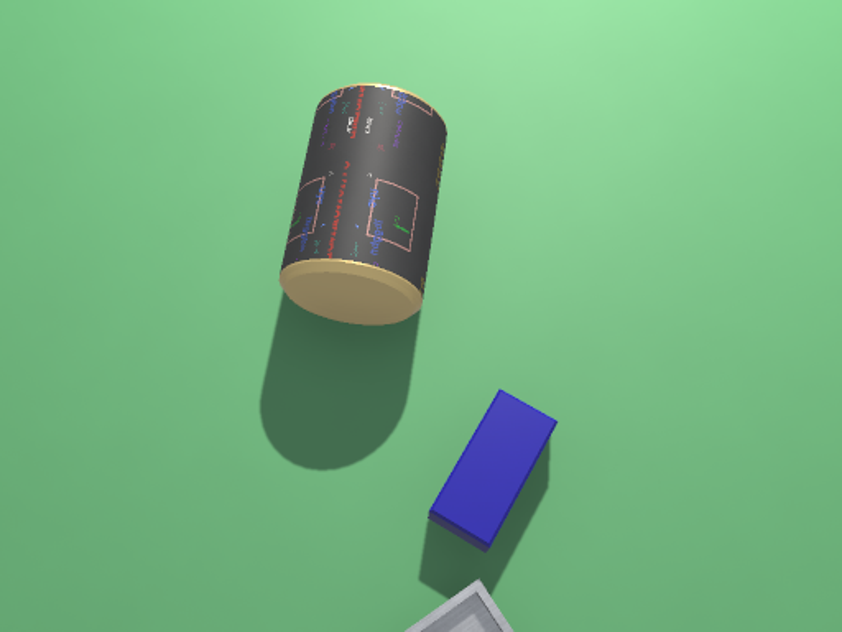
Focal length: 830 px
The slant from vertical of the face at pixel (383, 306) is 0°.
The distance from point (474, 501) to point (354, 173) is 169 millimetres.
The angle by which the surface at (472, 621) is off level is 0°.
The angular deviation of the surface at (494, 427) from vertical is 90°.
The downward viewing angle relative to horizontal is 68°.
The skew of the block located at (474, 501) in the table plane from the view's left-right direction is 59°.
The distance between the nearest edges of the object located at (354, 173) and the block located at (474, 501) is 58 millimetres.
